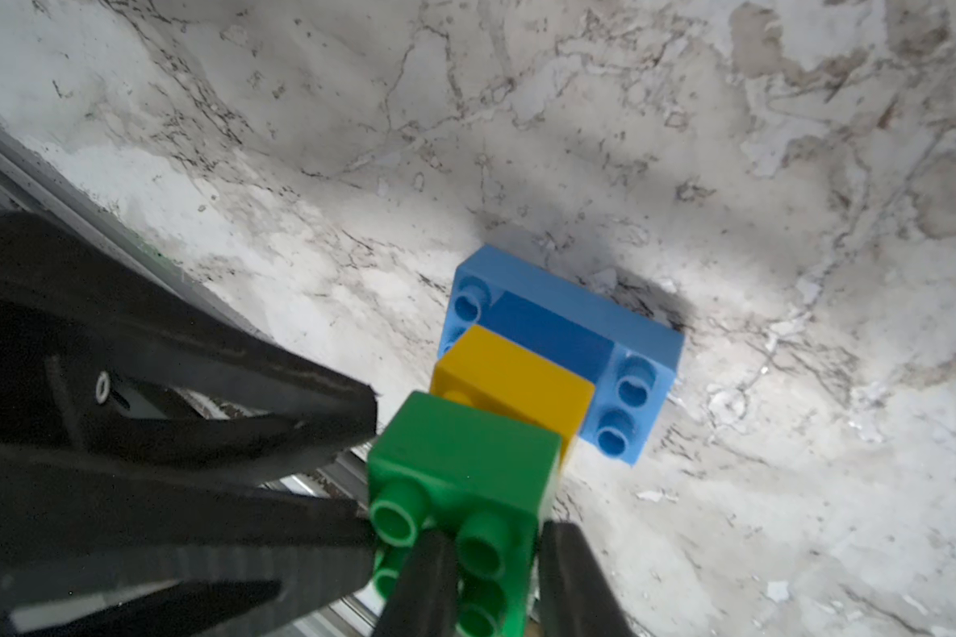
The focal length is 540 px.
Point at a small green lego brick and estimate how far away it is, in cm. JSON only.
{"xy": [461, 466], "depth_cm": 8.9}
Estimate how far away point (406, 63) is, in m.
0.16
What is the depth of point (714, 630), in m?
0.18
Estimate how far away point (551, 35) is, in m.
0.14
